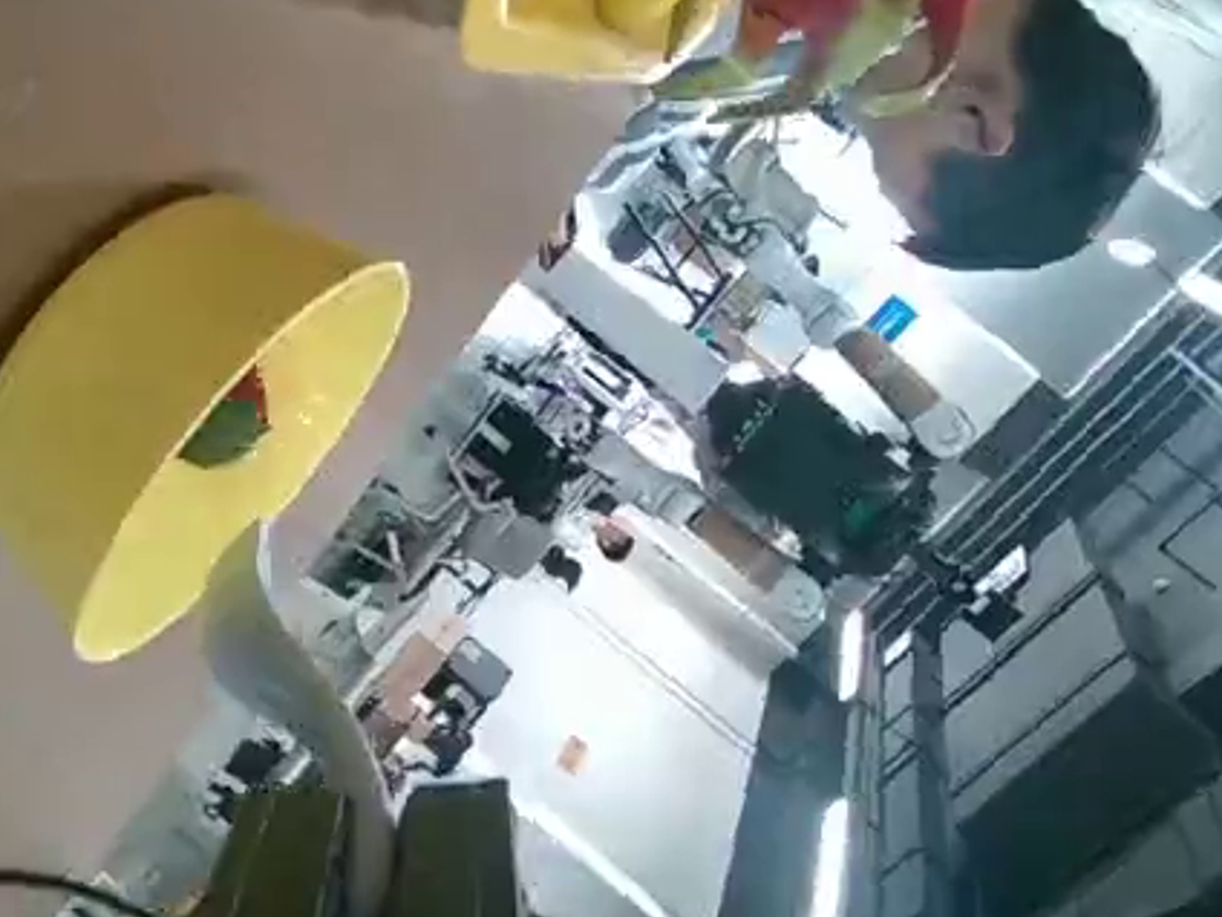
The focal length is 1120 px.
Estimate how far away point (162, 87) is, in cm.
21.8
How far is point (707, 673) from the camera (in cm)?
719.7
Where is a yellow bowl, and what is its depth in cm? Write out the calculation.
Location: (206, 289)
Edges: (19, 559), (322, 238)
Span in the image = sqrt((322 - 19)^2 + (559 - 238)^2) = 441 px
Real span: about 9.4 cm
Distance from the camera = focal length * real span / span in the image = 1120 * 9.4 / 441 = 23.9 cm
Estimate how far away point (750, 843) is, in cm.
685.2
